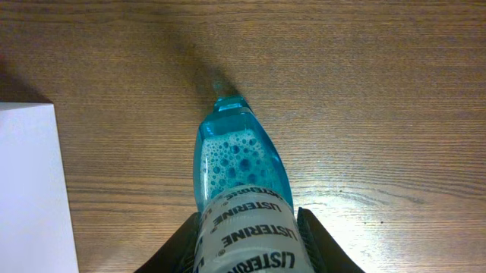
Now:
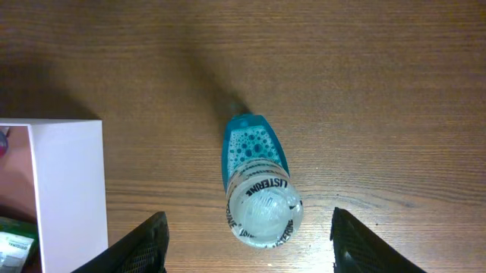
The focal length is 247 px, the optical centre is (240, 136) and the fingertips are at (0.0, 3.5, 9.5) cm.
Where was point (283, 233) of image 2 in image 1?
out of view
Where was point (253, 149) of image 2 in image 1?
[237, 166]
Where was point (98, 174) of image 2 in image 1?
[53, 172]
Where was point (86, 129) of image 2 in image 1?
[33, 115]
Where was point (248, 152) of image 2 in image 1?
[231, 171]
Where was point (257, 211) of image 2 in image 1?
out of view
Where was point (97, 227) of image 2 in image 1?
[57, 236]
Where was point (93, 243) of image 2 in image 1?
[53, 258]
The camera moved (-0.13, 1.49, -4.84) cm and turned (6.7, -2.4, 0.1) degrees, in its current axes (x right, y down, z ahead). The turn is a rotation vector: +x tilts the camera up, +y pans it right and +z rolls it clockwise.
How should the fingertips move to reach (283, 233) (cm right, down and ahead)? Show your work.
In image 1: out of view, so can't triangulate
Depth: about 9.9 cm
Right of the camera = (x - centre x) * depth / focal length = (283 - 240) * 9.9 / 247 = 1.7 cm
Down from the camera = (y - centre y) * depth / focal length = (233 - 136) * 9.9 / 247 = 3.9 cm
Offset = (right, down, depth) - fingertips = (1.7, 3.9, 9.9) - (0.0, 3.5, 9.5) = (1.7, 0.4, 0.4) cm
Between the fingers? yes
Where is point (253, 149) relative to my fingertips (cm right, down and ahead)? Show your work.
In image 1: (237, 166)
Lens distortion: small
Without the rotation = (237, 166) rotated by (-6.7, 2.4, -0.1) degrees = (247, 196)
Shift in y = 196 - 149 = 47 px
Pixels from centre = 196 - 136 = 60 px
Depth = (focal length * move down - pixels from centre * move ahead) / shift = (247 * 1.49 - 60 * (-4.84)) / 47 = (368.03 - (-290.4)) / 47 = 658.43 / 47 = 14.0 cm
Right of the camera = (x - centre x) * depth / focal length = (253 - 240) * 14.0 / 247 = 0.7 cm
Down from the camera = (y - centre y) * depth / focal length = (149 - 136) * 14.0 / 247 = 0.7 cm
Offset = (right, down, depth) - fingertips = (0.7, 0.7, 14.0) - (0.0, 3.5, 9.5) = (0.7, -2.8, 4.5) cm
Between the fingers? no
